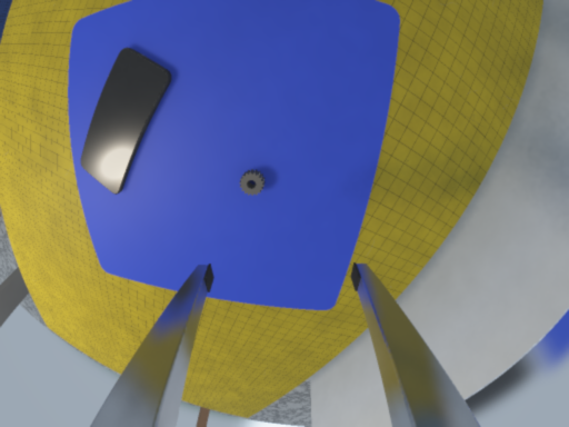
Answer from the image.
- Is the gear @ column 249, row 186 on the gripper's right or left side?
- Left.
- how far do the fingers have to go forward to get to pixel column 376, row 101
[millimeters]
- 104mm.
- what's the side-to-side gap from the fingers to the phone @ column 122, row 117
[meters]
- Left: 0.17m.
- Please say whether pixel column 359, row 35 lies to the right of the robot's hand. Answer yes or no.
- Yes.
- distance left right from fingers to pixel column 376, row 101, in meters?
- Right: 0.09m.
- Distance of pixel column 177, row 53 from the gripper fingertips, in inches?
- 9in.
